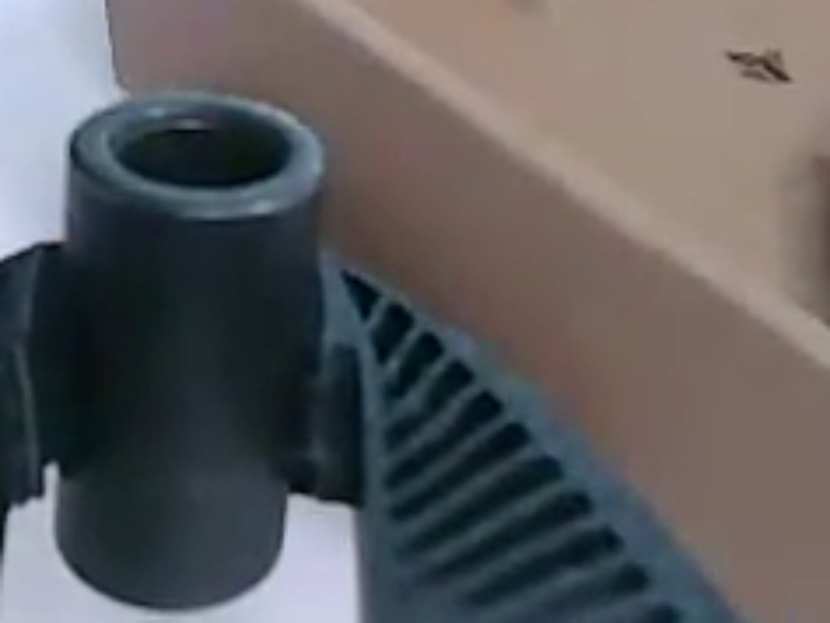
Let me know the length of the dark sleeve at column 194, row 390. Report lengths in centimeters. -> Somewhere around 4.0 centimeters.
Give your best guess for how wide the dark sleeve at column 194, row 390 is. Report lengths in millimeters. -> 24 millimeters or so.
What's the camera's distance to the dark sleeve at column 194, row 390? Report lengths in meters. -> 0.115 meters from the camera.
